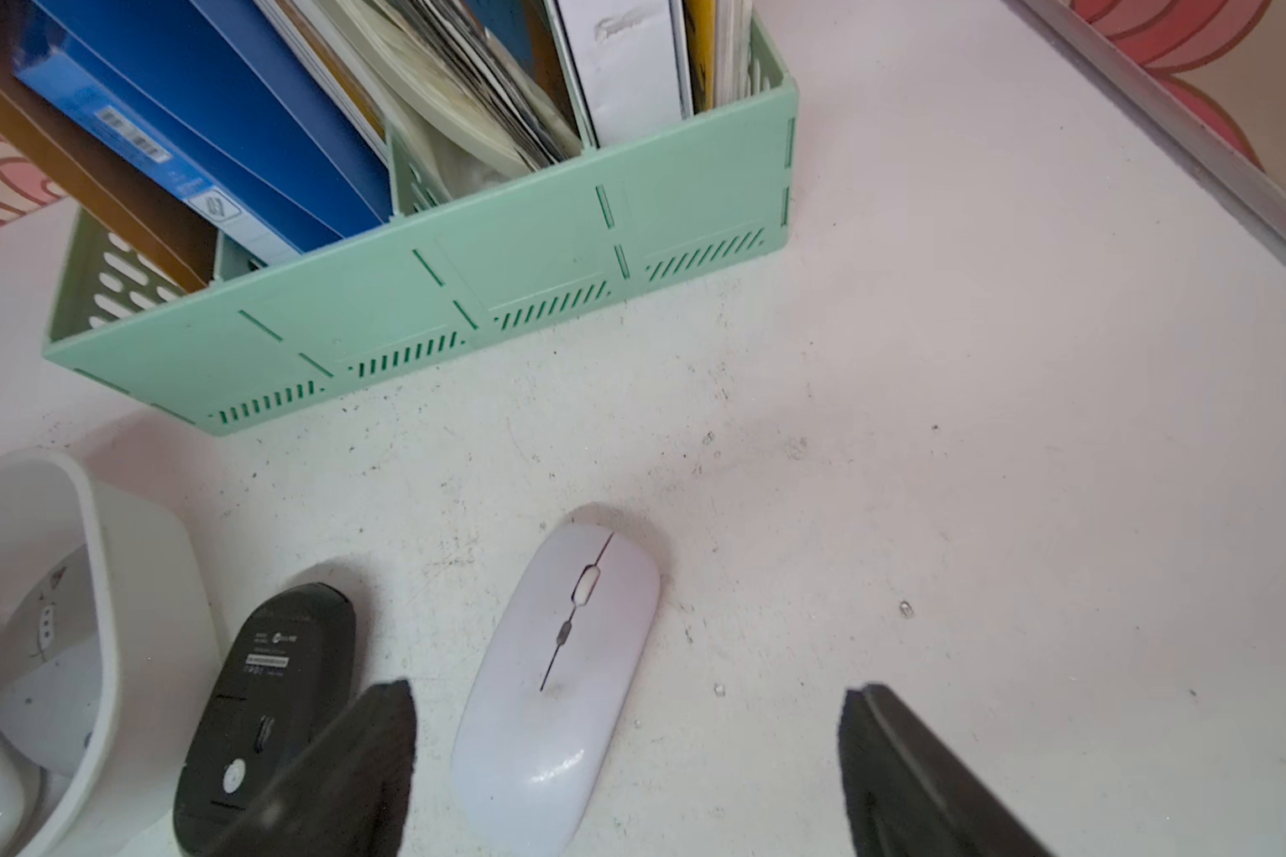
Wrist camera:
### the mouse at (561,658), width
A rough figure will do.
about 6 centimeters

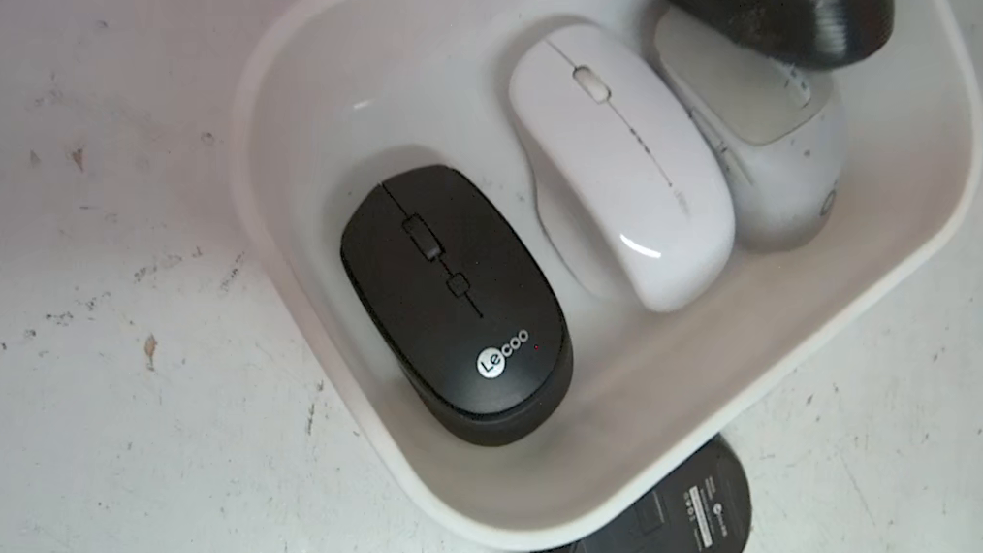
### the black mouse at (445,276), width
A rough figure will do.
about 6 centimeters

